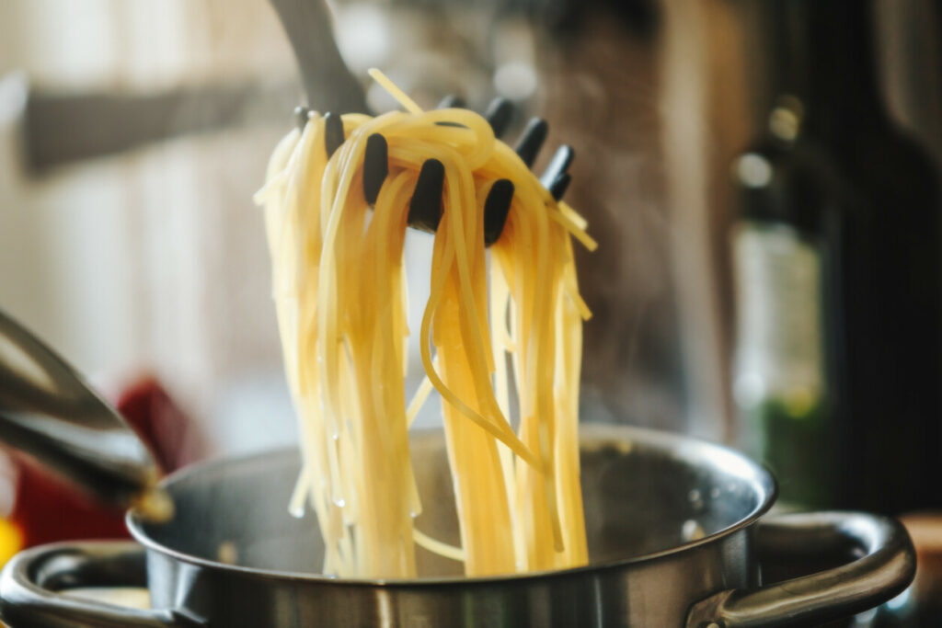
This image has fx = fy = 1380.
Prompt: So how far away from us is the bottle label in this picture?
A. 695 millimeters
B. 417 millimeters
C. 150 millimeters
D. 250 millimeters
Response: A. 695 millimeters

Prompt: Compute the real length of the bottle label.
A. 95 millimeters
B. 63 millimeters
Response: A. 95 millimeters

